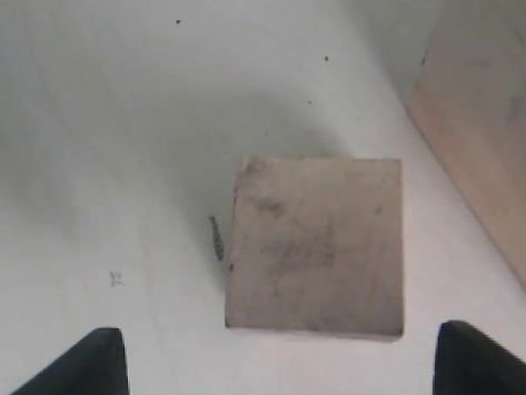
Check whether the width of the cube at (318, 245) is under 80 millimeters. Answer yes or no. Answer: Yes.
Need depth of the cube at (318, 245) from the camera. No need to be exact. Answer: 5 inches.
